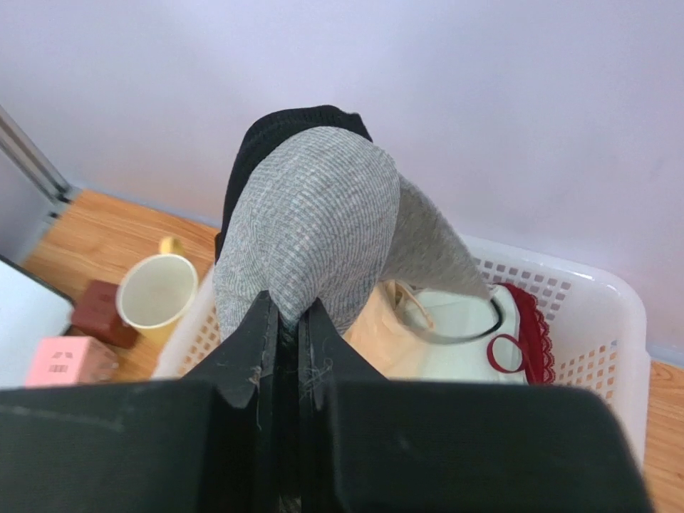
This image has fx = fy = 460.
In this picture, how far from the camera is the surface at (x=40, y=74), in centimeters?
46.6 cm
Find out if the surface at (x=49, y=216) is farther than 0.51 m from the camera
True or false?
True
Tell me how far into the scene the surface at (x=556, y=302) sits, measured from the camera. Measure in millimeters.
415 mm
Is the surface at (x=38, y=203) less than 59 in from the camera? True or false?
True
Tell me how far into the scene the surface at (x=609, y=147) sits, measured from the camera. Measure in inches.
11.9 in
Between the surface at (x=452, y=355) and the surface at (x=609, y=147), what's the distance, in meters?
0.194 m
